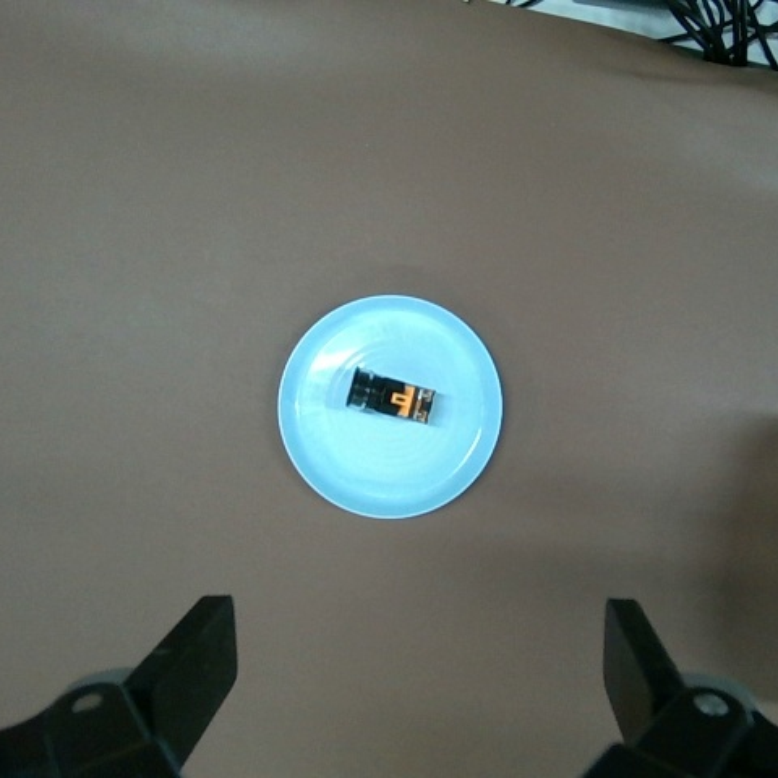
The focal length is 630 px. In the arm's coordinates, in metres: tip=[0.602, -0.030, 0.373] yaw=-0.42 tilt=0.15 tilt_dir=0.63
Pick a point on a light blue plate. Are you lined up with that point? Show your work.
Light blue plate: pixel (380, 465)
Going straight down, the gripper lands at: (414, 489)
Error right in the picture ≈ -0.029 m
Error up in the picture ≈ 0.021 m
Picture right, in the arm's axes = (cos(yaw), sin(yaw)) = (cos(-0.42), sin(-0.42)) = (0.913, -0.408)
Picture up, in the arm's axes = (-sin(yaw), cos(yaw)) = (0.408, 0.913)
Move = error right × picture right + error up × picture up = -0.029 × (0.913, -0.408) + 0.021 × (0.408, 0.913) = (-0.018, 0.031) m
Target = tip + move = (0.602, -0.030) + (-0.018, 0.031) = (0.584, 0.001) m
Length of the move = √((-0.018)² + 0.031²) = 0.036 m
Lined up (within 0.02 m)? 0.036 ≥ 0.02, so no
